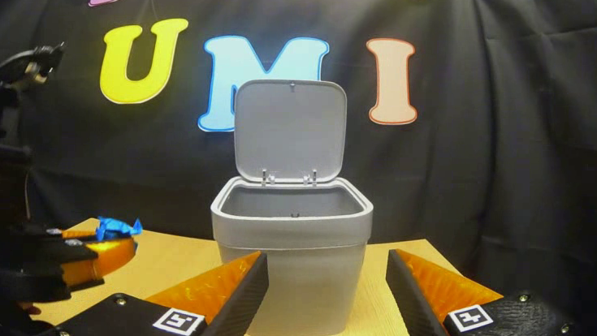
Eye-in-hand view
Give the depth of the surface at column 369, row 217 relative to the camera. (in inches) That's 11.9 inches.
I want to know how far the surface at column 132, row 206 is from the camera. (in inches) I'd say 27.0 inches.
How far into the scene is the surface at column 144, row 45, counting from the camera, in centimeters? Its depth is about 59.0 centimeters.
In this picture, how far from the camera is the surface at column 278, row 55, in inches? I'd estimate 25.1 inches.
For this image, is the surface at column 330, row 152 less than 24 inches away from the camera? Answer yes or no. yes
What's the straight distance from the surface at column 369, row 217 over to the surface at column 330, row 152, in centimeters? About 19.2 centimeters.
